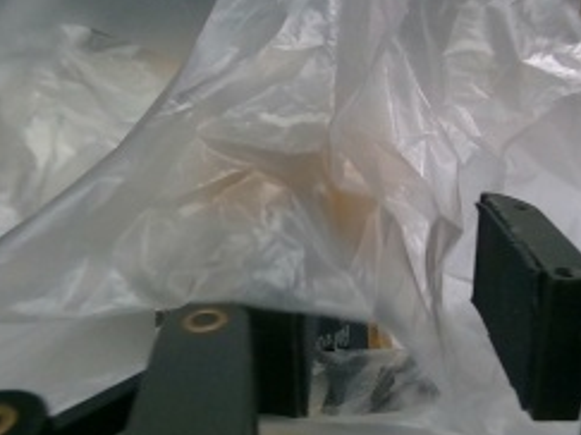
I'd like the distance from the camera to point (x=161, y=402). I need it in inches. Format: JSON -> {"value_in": 2.3}
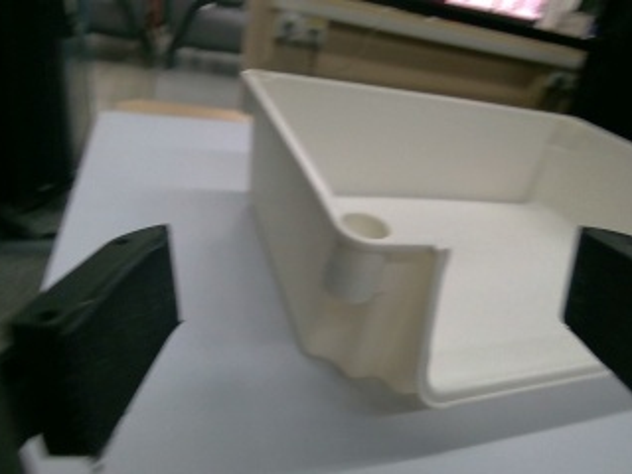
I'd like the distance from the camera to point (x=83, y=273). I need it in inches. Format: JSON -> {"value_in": 2.9}
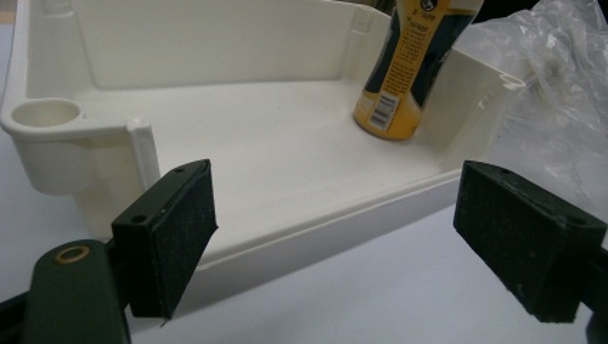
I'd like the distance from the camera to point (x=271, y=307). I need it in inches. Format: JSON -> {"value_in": 5.7}
